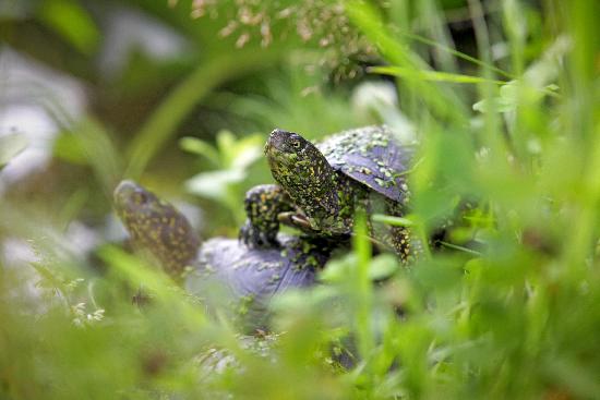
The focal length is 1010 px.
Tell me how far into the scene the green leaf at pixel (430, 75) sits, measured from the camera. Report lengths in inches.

Along the camera's viewing axis, the green leaf at pixel (430, 75) is 24 inches out.

